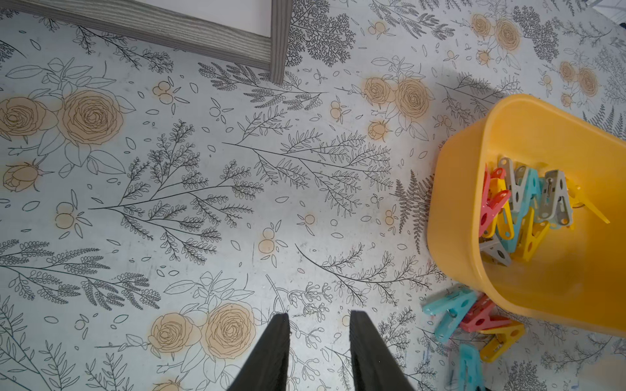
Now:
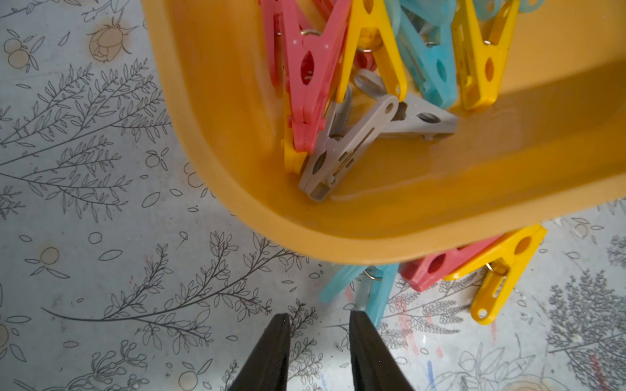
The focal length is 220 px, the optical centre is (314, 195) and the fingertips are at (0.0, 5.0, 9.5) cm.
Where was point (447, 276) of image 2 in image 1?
[479, 331]
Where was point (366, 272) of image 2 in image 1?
[448, 311]
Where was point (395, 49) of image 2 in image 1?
[500, 218]
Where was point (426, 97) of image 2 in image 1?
[500, 244]
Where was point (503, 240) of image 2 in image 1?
[509, 326]
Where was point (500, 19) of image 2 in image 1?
[541, 226]
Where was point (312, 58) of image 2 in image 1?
[486, 216]
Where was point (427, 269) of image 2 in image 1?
[475, 323]
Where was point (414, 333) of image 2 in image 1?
[452, 351]
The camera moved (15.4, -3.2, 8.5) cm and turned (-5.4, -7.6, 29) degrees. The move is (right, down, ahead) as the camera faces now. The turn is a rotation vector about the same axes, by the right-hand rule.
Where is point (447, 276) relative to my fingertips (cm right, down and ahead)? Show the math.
Match in image 1: (479, 331)
Lens distortion: small
Without the rotation = (479, 331) rotated by (5.4, 7.6, -29) degrees = (569, 209)
Disparity in x = 569 - 447 = 122 px
Pixels from centre = 569 - 314 = 255 px
Depth = (focal length · move right - pixels from centre · move ahead) / disparity = (220 · 15.4 - 255 · 8.5) / 122 = (3388 - 2167.5) / 122 = 1220.5 / 122 = 10.0 cm
Right of the camera ≈ 6.0 cm
Down from the camera ≈ 3.5 cm
Offset = (right, down, depth) - fingertips = (6.0, 3.5, 10.0) - (0.0, 5.0, 9.5) = (6.0, -1.5, 0.5) cm
Between the fingers? no
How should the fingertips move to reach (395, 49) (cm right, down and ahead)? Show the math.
Match in image 1: (500, 218)
Lens distortion: small
Without the rotation = (500, 218) rotated by (5.4, 7.6, -29) degrees = (539, 85)
Disparity in x = 539 - 395 = 144 px
Pixels from centre = 539 - 314 = 225 px
Depth = (focal length · move right - pixels from centre · move ahead) / disparity = (220 · 15.4 - 225 · 8.5) / 144 = (3388 - 1912.5) / 144 = 1475.5 / 144 = 10.2 cm
Right of the camera ≈ 3.8 cm
Down from the camera ≈ -6.3 cm
Offset = (right, down, depth) - fingertips = (3.8, -6.3, 10.2) - (0.0, 5.0, 9.5) = (3.8, -11.3, 0.7) cm
Between the fingers? no
